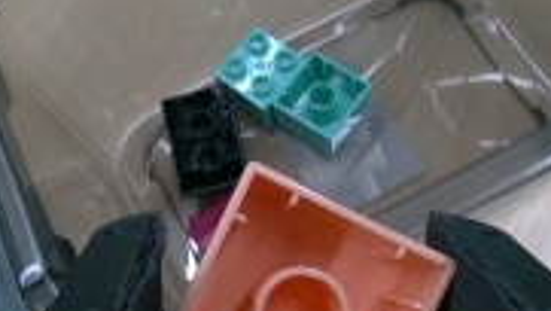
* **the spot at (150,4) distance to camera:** 300 mm
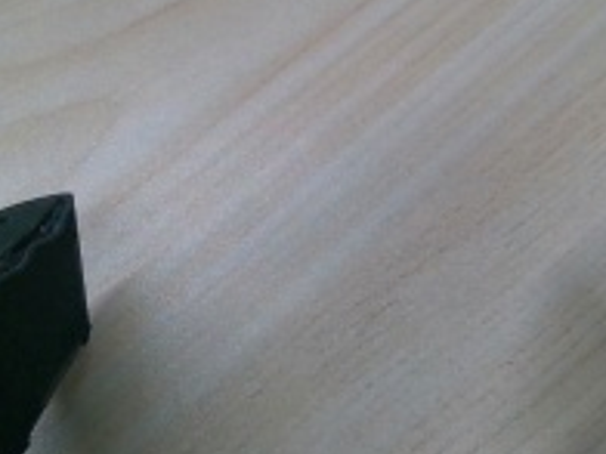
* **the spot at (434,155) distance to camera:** 116 mm
